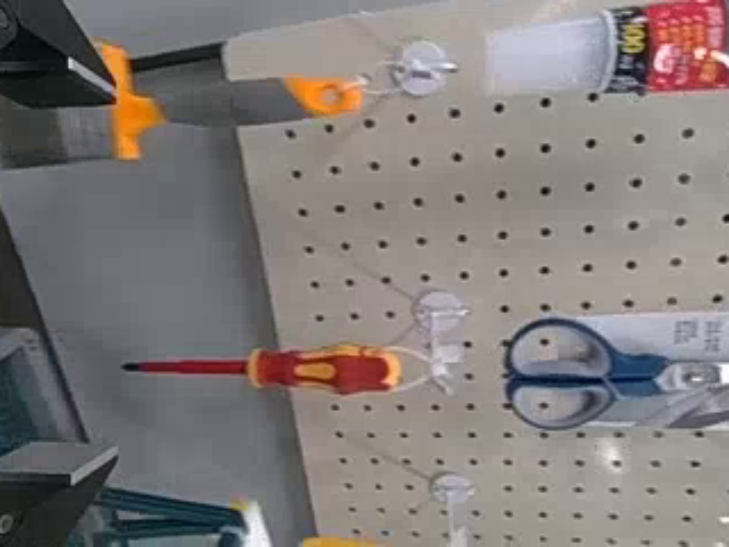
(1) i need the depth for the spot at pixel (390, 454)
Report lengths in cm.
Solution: About 44.1 cm from the camera.
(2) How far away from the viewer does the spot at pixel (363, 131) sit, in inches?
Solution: 13.6 in, roughly.
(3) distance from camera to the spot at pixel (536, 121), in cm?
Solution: 32.8 cm or so.
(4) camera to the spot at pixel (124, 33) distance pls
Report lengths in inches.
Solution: That's 15.3 in.
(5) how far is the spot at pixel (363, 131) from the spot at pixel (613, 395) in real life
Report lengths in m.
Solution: Roughly 0.231 m in a straight line.
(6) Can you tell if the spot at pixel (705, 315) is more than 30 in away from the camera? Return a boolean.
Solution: False
